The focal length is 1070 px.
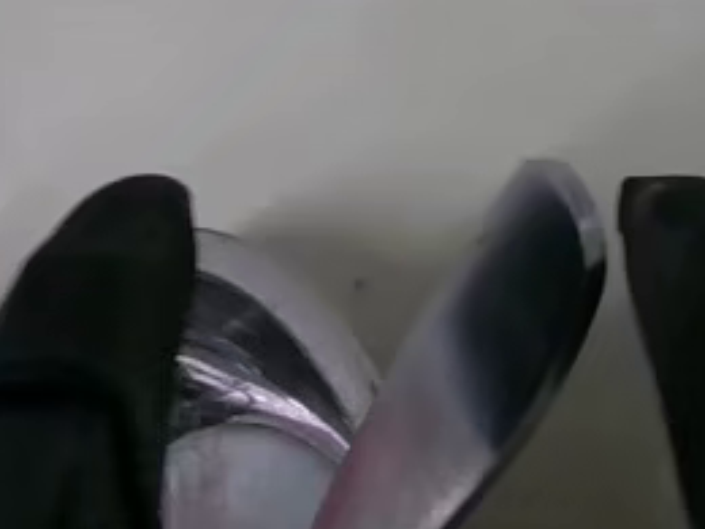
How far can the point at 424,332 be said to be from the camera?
9.4 cm

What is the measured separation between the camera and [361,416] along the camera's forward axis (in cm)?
11.2

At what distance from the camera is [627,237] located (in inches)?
3.91

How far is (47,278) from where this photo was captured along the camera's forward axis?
0.082 m

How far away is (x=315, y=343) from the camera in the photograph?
5.16 inches

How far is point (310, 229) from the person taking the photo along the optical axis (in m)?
0.167

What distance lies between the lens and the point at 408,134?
0.513ft

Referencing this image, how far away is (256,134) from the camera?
0.186 m
